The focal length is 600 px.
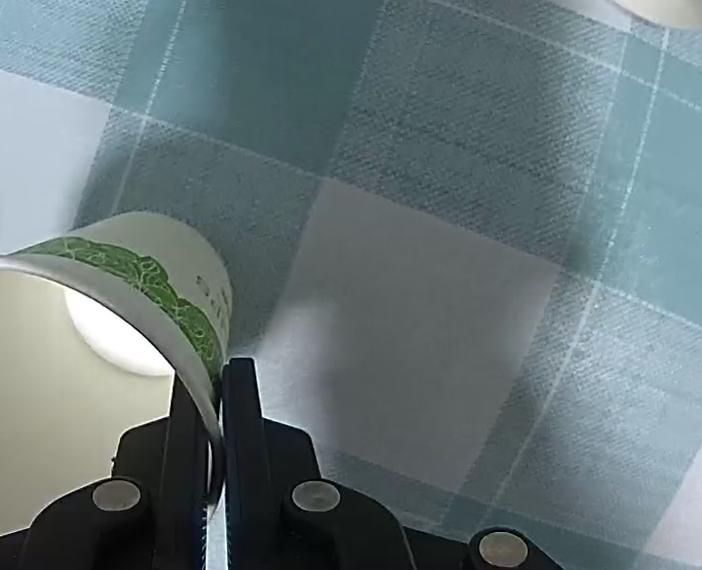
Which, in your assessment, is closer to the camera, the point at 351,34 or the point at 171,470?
the point at 171,470

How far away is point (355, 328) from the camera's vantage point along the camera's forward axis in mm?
175

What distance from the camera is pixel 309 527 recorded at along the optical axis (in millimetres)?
76

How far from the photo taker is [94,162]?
0.174 m

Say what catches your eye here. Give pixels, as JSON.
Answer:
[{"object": "green leaf band", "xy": [163, 285]}]

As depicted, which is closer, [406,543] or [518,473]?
[406,543]

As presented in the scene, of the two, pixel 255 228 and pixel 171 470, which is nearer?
pixel 171 470

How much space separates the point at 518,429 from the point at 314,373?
0.213 feet

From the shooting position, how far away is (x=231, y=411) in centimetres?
10.1

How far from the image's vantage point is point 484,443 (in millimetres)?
177

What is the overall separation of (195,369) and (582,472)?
135 mm

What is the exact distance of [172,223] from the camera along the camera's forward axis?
0.164 metres

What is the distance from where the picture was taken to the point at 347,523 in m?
0.077

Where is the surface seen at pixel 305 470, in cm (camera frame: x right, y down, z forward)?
(-0.6, 2.9, 9.1)

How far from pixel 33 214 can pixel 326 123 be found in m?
0.101

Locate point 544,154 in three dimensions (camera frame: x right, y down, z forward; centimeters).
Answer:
(5.7, -3.5, 16.4)

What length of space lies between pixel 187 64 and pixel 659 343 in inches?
6.61

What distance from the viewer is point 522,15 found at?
159 mm
